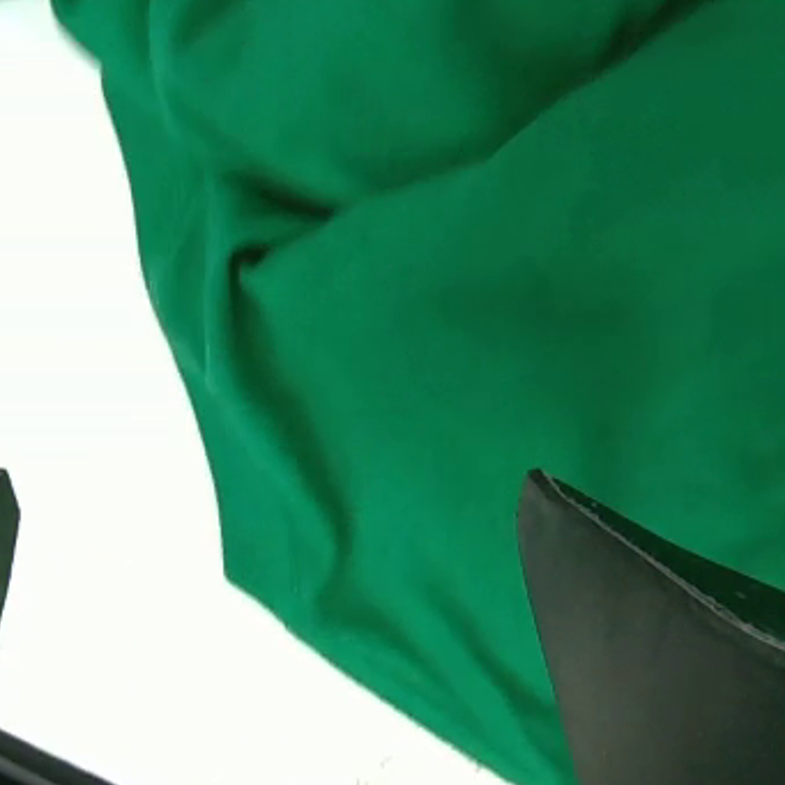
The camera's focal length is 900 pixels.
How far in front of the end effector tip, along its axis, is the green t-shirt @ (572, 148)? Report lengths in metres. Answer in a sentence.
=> For the fingertips to be even with the green t-shirt @ (572, 148), the arm must advance 0.060 metres.
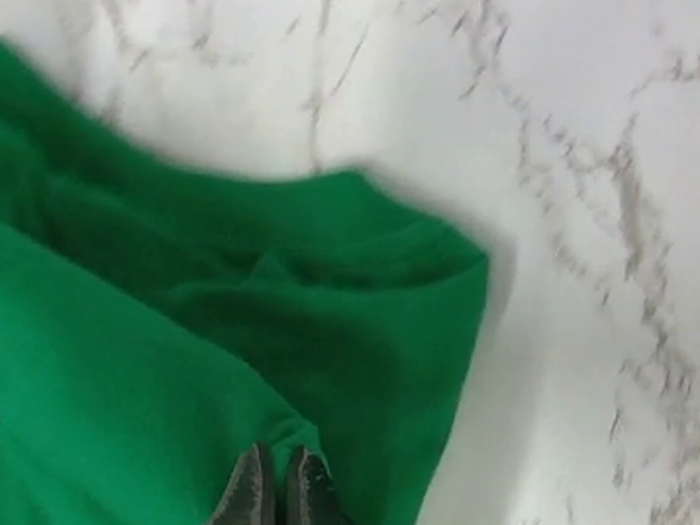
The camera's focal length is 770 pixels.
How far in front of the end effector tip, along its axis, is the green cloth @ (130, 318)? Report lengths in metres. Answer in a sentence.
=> For the fingertips to be even with the green cloth @ (130, 318), the arm must advance 0.041 metres.
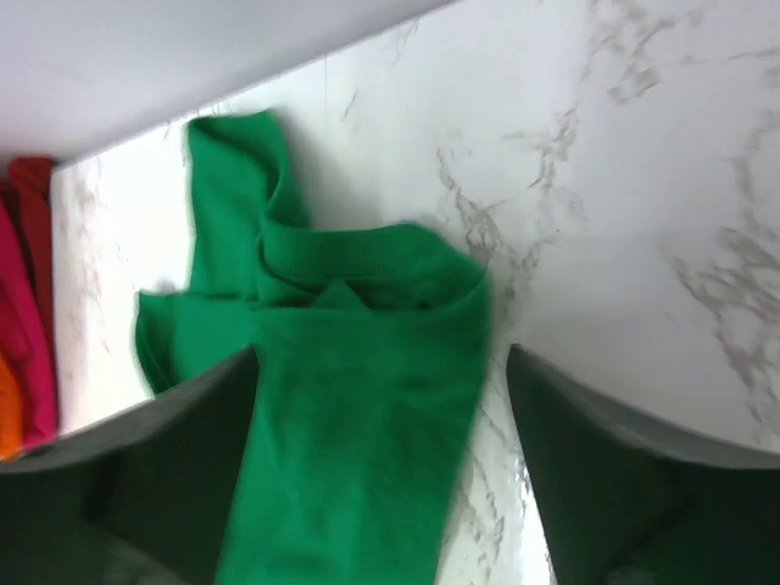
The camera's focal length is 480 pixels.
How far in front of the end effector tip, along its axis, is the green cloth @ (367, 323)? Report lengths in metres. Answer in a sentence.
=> For the fingertips to be even with the green cloth @ (367, 323), the arm must advance 0.023 metres.
